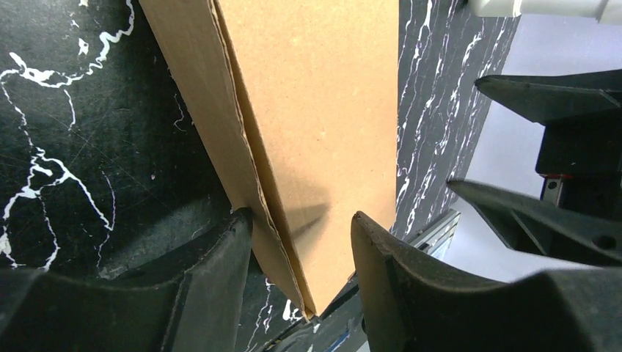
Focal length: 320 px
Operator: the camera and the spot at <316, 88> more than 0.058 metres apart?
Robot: Yep
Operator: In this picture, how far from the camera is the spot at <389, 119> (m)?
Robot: It's roughly 0.170 metres from the lens.
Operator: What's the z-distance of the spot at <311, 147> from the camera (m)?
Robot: That's 0.129 metres.
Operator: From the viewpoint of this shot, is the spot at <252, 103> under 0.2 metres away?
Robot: Yep
